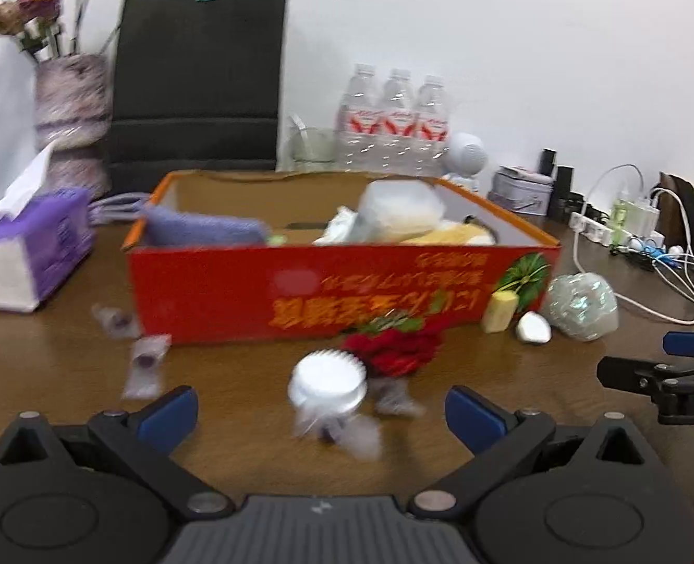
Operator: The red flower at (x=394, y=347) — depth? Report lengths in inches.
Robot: Estimated at 8.6 in.
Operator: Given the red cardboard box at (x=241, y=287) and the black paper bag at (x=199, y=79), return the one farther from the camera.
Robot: It would be the black paper bag.
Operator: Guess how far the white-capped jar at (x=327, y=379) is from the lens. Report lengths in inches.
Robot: About 8.1 in.
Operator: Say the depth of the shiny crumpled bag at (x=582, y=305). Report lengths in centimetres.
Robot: 27.7 cm, roughly.
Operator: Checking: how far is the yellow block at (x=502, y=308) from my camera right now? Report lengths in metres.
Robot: Somewhere near 0.288 m.
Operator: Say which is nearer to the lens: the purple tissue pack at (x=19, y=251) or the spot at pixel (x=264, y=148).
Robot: That would be the purple tissue pack at (x=19, y=251).
